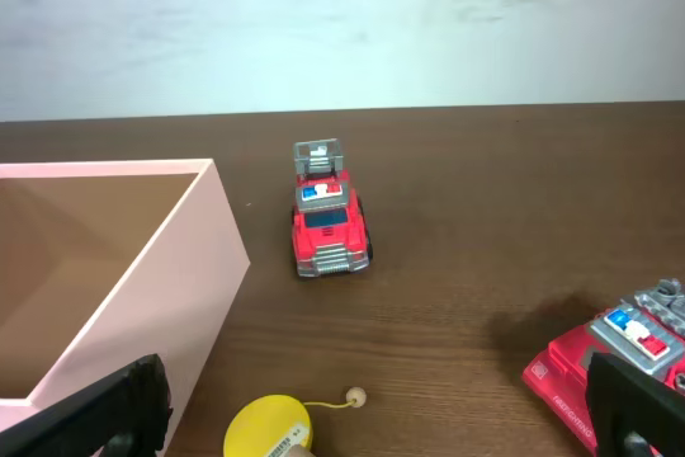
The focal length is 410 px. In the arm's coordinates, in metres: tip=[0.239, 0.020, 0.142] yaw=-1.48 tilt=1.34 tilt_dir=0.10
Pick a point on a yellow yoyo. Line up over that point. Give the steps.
Yellow yoyo: pixel (269, 429)
Where the gripper would land: below the image
Offset right in the image ≈ -0.067 m
Offset up in the image ≈ 0.060 m
Image right, in the arm's axes = (cos(yaw), sin(yaw)) = (cos(-1.48), sin(-1.48)) = (0.091, -0.996)
Image up, in the arm's axes = (-sin(yaw), cos(yaw)) = (0.996, 0.091)
Move = offset right · image right + offset up · image up = -0.067 · (0.091, -0.996) + 0.060 · (0.996, 0.091) = (0.054, 0.072) m
Target = tip + move = (0.239, 0.020) + (0.054, 0.072) = (0.293, 0.092) m
Length of the move = √(0.054² + 0.072²) = 0.090 m
Lined up before moving (within 0.02 m)? 0.090 ≥ 0.02, so no
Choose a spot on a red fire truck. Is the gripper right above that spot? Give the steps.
Red fire truck: pixel (329, 227)
Where the gripper would land: below the image
Offset right in the image ≈ -0.037 m
Offset up in the image ≈ 0.196 m
Image right, in the arm's axes = (cos(yaw), sin(yaw)) = (cos(-1.48), sin(-1.48)) = (0.091, -0.996)
Image up, in the arm's axes = (-sin(yaw), cos(yaw)) = (0.996, 0.091)
Move = offset right · image right + offset up · image up = -0.037 · (0.091, -0.996) + 0.196 · (0.996, 0.091) = (0.192, 0.055) m
Target = tip + move = (0.239, 0.020) + (0.192, 0.055) = (0.431, 0.075) m
Length of the move = √(0.192² + 0.055²) = 0.200 m
Lined up (within 0.02 m)? 0.200 ≥ 0.02, so no
